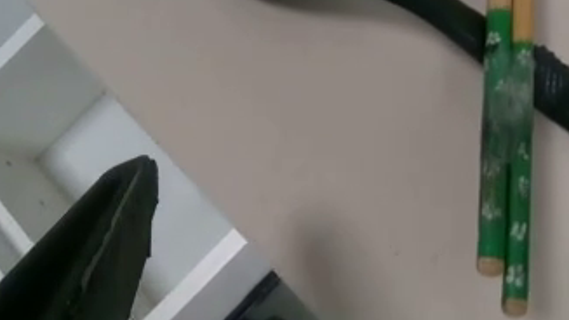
Q: closest to cam between the spot at pixel (237, 159) and the spot at pixel (484, 159)?
A: the spot at pixel (484, 159)
Q: How far does the camera sit from the spot at pixel (251, 239) in inches? No need to be exact. Write numbers in words.
A: nine inches
Q: Estimate the distance between the camera and the spot at pixel (502, 242). (Unit: inches) No need to be exact. Write numbers in words.
A: seven inches
Q: Not the pixel distance, the real one: how far is the spot at pixel (237, 159) from the spot at pixel (502, 242) in inches? No need to be exact. Write numbers in words.
A: four inches
Q: How far apart are the spot at pixel (484, 159) and the spot at pixel (315, 37) in real space, point to point in inches? No need to be exact. Write numbers in words.
A: three inches
